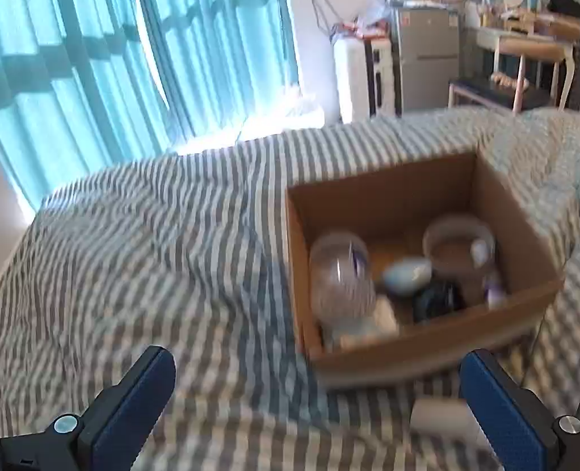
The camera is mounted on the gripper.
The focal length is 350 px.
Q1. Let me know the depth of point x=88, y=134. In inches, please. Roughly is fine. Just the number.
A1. 48

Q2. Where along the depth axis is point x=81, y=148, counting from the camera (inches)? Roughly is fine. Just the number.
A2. 45

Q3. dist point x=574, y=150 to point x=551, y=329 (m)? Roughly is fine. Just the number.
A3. 0.42

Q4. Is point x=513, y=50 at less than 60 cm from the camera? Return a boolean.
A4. False

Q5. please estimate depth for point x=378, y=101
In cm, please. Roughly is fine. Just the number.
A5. 187

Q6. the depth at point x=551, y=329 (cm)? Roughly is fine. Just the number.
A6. 27

